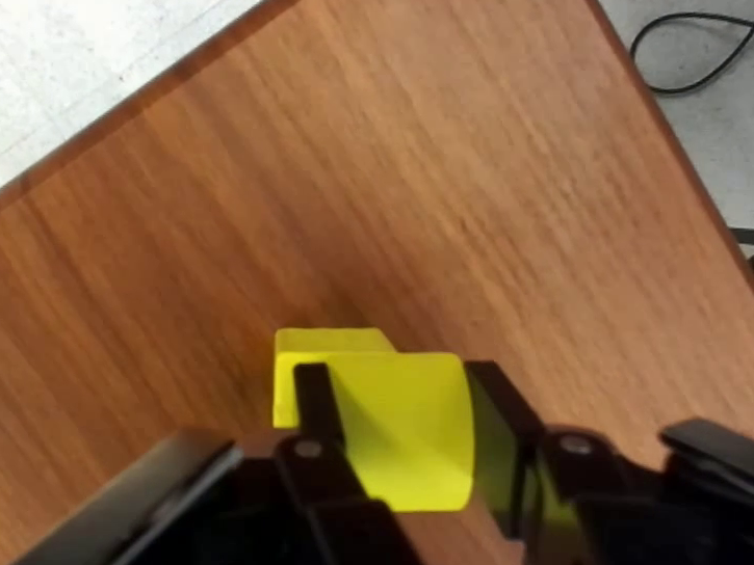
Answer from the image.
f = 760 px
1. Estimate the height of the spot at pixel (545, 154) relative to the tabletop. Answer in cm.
0.0 centimeters
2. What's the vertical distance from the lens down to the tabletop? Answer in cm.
19.9 centimeters
